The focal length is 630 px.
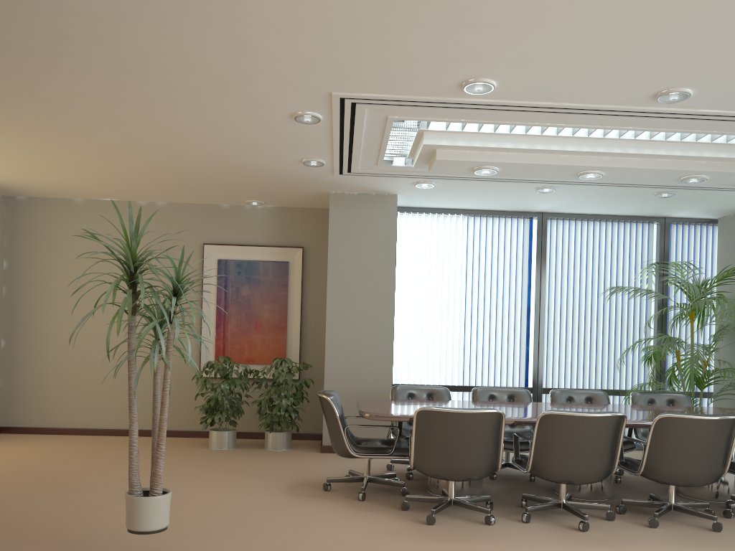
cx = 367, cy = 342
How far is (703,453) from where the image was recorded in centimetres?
452

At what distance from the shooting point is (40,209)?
8.13m

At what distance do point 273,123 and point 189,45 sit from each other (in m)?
1.34

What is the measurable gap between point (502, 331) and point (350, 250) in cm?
232

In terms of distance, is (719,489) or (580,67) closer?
(580,67)

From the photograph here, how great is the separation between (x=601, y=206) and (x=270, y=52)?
17.1ft

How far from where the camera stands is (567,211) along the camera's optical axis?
8039 mm

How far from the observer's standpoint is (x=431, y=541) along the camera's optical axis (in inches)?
164

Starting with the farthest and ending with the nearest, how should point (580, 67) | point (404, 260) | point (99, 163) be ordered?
point (404, 260) > point (99, 163) > point (580, 67)

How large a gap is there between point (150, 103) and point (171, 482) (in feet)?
10.4

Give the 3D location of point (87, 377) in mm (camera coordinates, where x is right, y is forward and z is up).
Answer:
(-3600, 8151, -441)

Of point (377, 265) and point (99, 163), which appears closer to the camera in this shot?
point (99, 163)

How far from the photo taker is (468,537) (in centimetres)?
429

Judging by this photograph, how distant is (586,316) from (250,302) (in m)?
4.39

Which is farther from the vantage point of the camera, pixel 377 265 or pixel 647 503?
pixel 377 265

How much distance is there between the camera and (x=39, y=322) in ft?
26.7

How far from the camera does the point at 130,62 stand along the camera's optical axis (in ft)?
13.3

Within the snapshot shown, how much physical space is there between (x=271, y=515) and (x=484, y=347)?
14.3ft

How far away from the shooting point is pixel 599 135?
17.1 ft

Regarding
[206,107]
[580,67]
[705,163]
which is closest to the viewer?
[580,67]

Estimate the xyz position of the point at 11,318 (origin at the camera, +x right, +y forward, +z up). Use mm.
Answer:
(-4566, 8110, 316)

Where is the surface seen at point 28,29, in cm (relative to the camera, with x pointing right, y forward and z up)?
(-195, 364, 180)

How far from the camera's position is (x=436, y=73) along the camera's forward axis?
13.4ft
